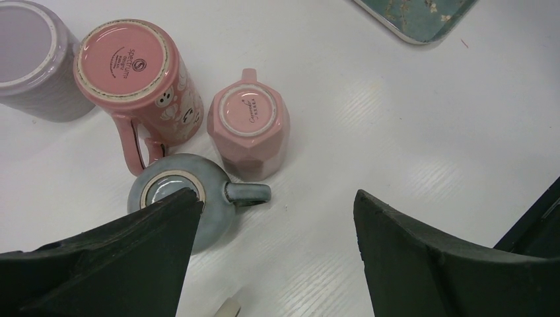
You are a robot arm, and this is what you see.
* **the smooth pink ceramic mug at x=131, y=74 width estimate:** 2.9 inches
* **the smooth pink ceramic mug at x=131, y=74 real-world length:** 5.2 inches
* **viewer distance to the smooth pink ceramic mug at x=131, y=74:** 9.3 inches
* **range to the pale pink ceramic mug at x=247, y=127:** 9.3 inches
